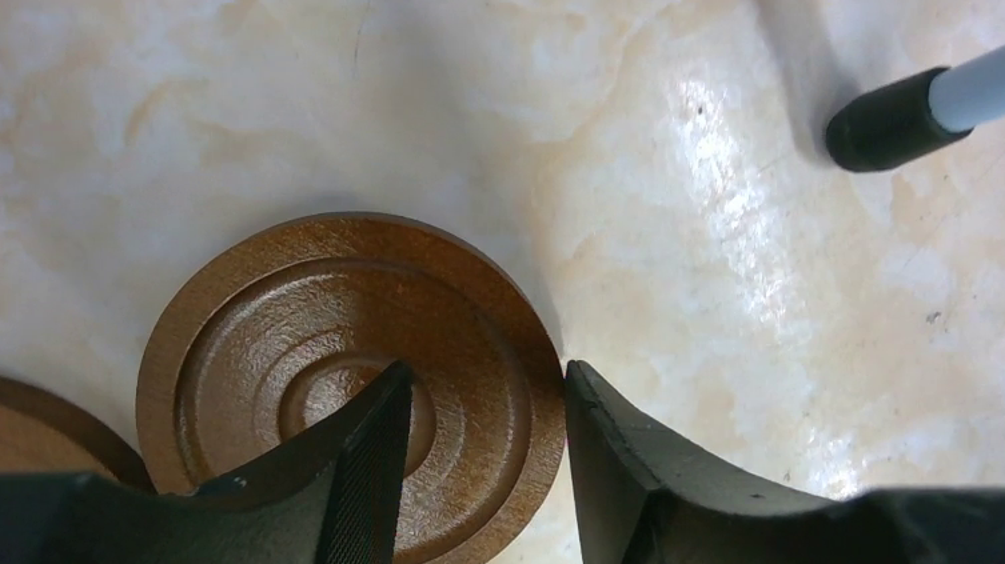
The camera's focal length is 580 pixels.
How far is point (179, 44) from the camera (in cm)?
12.9
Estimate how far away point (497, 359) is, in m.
0.148
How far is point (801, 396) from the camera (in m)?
0.173
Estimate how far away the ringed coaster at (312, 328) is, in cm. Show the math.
True size ≈ 10.8 cm
Opposite edges: (171, 300), (554, 477)
Size in pixels = √((554 − 171)² + (477 − 300)²) = 422 px
Depth = focal length × true size ÷ size in pixels = 580 × 10.8 ÷ 422 = 14.8 cm
